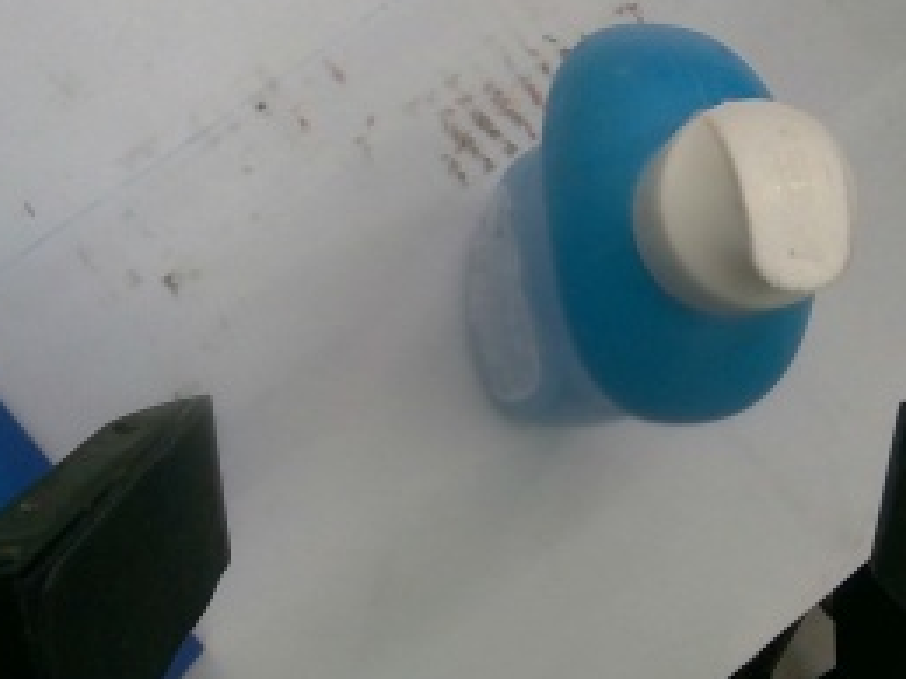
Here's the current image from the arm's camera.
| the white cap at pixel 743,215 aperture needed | 0.032 m |
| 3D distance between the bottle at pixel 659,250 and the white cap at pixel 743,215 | 0.015 m |
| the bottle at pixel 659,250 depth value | 0.120 m |
